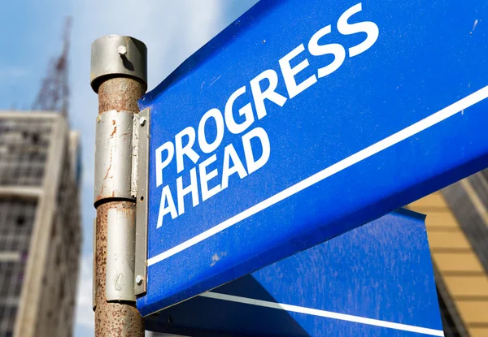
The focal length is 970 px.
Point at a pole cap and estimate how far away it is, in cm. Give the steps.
Location: (118, 59)
Opposite edges: (91, 62), (146, 56)
Span in the image = √((146 - 91)² + (62 - 56)²) = 55 px
Real span ≈ 7.2 cm
Distance = focal length · real span / span in the image = 970 · 7.2 / 55 = 127.0 cm
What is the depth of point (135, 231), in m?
1.17
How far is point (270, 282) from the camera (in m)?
1.30
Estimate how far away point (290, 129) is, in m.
1.06
